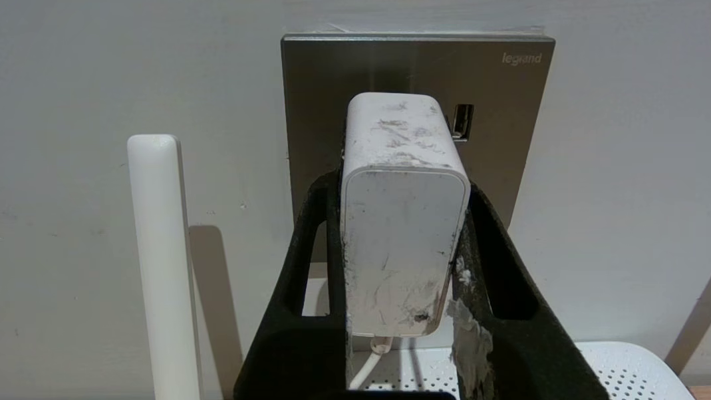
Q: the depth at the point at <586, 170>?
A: 194 millimeters
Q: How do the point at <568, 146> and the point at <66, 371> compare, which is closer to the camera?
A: the point at <568, 146>
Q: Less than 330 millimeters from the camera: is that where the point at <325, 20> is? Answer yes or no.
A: yes
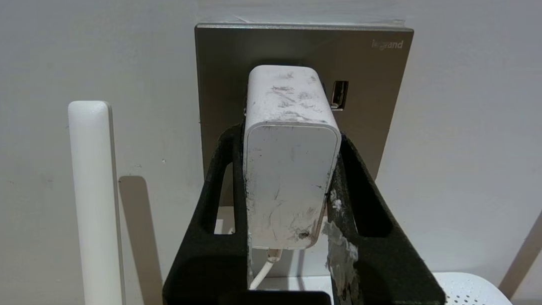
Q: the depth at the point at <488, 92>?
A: 175 millimeters
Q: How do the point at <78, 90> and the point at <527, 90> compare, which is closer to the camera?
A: the point at <78, 90>
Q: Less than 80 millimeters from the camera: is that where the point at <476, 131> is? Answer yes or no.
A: no
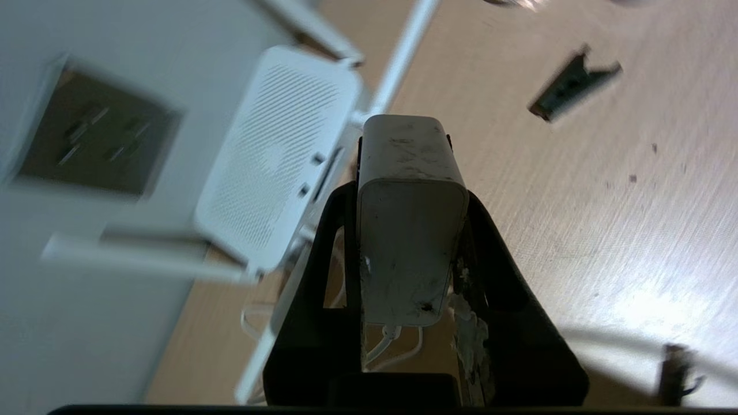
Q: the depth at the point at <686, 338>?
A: 247 millimeters
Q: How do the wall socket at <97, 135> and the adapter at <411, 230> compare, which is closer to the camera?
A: the adapter
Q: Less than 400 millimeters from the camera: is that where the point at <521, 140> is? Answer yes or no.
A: yes
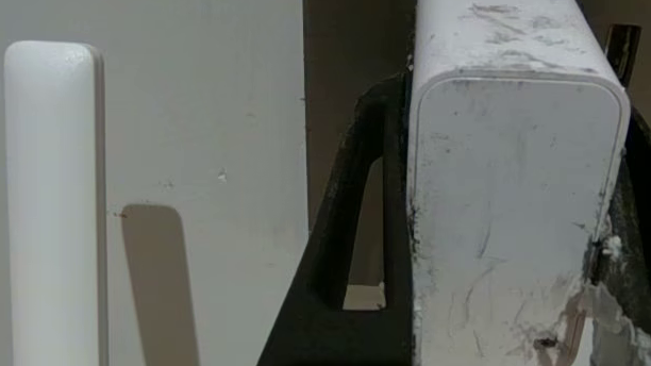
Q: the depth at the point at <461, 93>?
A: 93 millimeters
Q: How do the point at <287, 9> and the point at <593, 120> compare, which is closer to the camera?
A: the point at <593, 120>
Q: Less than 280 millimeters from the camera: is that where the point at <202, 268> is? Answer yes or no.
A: yes
